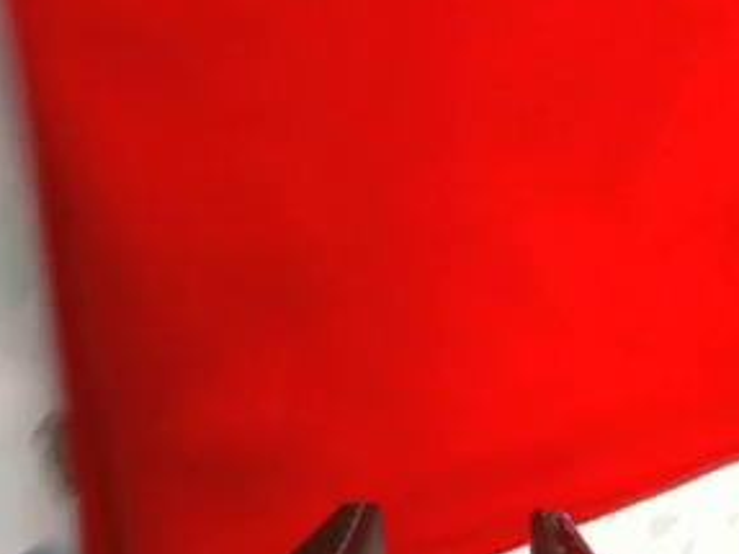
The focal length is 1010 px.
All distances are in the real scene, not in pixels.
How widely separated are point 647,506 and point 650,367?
55 millimetres

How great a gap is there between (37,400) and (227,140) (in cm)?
5.8

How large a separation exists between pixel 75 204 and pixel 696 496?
0.698ft

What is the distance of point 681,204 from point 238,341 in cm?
11.7

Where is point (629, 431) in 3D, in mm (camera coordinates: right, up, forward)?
(71, -42, 265)

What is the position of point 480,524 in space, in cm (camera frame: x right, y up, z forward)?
(2.8, -6.3, 25.1)

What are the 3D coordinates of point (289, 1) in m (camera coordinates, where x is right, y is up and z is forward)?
(-0.013, 0.047, 0.180)

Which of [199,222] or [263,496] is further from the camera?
[263,496]

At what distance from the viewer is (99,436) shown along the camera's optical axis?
19.2 cm

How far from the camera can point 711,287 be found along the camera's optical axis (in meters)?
0.260

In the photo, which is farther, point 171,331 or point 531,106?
point 531,106

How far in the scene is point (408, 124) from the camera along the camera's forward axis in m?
0.199

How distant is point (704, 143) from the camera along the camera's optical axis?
242 millimetres

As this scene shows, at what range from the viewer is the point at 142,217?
0.589ft

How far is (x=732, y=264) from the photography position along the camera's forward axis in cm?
26.0

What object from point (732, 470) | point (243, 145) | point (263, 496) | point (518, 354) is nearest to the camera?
point (243, 145)

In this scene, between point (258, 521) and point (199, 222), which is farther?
point (258, 521)

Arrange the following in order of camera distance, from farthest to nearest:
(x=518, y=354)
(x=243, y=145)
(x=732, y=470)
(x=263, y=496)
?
(x=732, y=470) > (x=518, y=354) > (x=263, y=496) > (x=243, y=145)

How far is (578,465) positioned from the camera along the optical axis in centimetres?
26.0

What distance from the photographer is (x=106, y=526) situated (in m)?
0.199

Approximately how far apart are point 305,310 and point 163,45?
0.187 ft

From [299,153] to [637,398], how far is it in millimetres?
123

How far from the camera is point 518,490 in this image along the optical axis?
253 mm
